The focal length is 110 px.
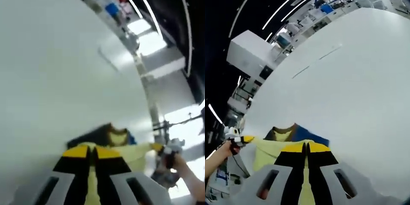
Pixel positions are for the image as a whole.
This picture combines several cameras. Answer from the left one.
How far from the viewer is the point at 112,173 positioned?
7.1cm

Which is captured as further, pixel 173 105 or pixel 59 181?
pixel 173 105

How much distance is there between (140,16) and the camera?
583.3cm

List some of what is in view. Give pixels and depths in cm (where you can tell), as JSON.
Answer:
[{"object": "white table", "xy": [26, 84], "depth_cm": 12.4}, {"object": "pale yellow garment", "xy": [139, 154]}, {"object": "dark blue template", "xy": [85, 137], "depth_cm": 18.0}, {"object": "brown collar", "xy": [115, 133], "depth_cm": 27.6}]

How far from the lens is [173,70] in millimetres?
3948

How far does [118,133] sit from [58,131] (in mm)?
183

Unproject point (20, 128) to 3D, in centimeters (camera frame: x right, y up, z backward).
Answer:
(-10.0, -3.3, -10.1)

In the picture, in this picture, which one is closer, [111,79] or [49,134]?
[49,134]

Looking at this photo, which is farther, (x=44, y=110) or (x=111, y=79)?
(x=111, y=79)

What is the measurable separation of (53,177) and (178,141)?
49.1 cm

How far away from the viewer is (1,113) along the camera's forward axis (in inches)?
3.26

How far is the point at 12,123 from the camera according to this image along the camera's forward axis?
0.306 ft

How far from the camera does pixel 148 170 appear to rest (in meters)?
0.505

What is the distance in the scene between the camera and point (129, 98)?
49.7 cm

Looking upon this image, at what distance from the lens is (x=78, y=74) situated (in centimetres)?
23.4

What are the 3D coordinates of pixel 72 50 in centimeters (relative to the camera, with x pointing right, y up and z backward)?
(-7.3, 13.2, -24.2)

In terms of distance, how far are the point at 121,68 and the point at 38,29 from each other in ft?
1.521

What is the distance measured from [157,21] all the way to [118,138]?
267.04 inches
